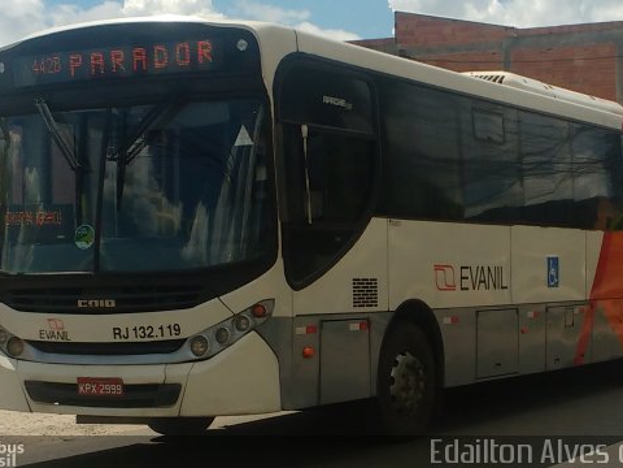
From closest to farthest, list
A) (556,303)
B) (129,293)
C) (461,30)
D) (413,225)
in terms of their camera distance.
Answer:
(129,293) < (413,225) < (556,303) < (461,30)

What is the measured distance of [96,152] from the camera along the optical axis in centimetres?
721

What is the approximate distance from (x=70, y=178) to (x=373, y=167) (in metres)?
2.42

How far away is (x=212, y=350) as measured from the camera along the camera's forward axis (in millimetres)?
6805

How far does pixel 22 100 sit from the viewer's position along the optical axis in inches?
301

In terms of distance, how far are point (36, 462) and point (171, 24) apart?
3.72 meters

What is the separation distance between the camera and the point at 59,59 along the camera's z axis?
24.7ft

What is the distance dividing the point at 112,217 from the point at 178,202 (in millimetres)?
519

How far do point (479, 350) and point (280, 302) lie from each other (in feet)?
9.78

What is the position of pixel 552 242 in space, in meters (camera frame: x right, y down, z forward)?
(2.64, 0.09, 10.70)

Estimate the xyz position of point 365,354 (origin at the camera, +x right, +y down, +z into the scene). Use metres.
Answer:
(0.43, 0.95, 7.78)

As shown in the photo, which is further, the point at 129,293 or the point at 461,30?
the point at 461,30

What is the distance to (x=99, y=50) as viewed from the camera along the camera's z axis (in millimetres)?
7387

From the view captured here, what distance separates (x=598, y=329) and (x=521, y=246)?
2.18 metres

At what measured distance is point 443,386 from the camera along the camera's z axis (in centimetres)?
875

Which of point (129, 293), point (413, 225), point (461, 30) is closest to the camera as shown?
point (129, 293)

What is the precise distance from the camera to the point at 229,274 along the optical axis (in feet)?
22.4

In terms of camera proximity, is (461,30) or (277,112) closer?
(277,112)

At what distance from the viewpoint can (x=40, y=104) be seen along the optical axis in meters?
7.50

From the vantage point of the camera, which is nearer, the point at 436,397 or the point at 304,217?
the point at 304,217

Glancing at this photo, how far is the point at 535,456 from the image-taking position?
7.79 metres

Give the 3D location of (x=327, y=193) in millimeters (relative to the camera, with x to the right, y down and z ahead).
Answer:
(125, -314, 7551)

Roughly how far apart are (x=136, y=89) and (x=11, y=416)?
475 cm
